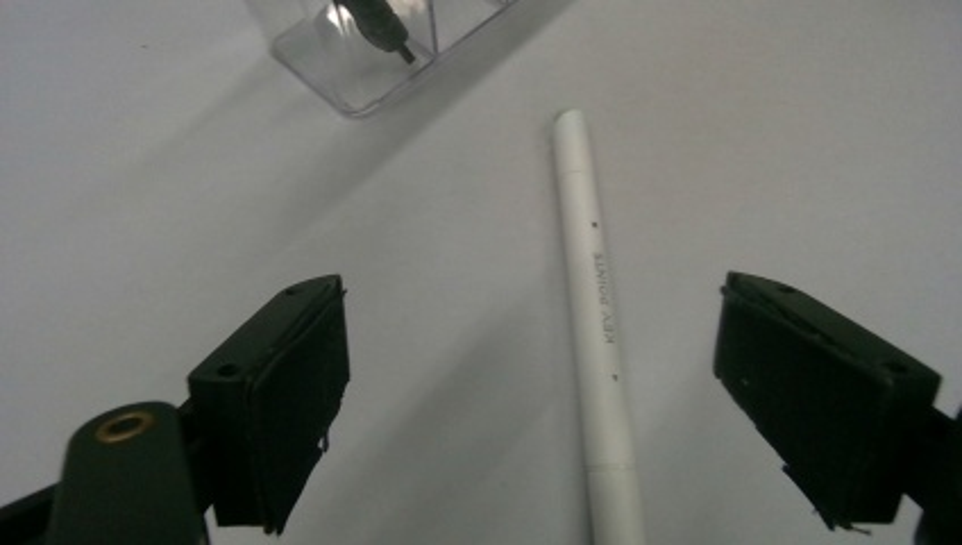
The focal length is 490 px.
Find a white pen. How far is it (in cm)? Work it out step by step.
Pixel: (595, 330)
Edge pixels: (573, 330), (616, 325)
Apparent size = sqrt((616 - 573)**2 + (330 - 325)**2) = 43 px
Real size ~ 1.2 cm
Depth = focal length * real size / apparent size = 490 * 1.2 / 43 = 13.7 cm
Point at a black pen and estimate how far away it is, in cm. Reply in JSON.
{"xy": [384, 26], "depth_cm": 17.5}
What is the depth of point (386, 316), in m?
0.155
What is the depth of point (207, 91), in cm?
19.3
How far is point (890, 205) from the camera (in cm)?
16.9
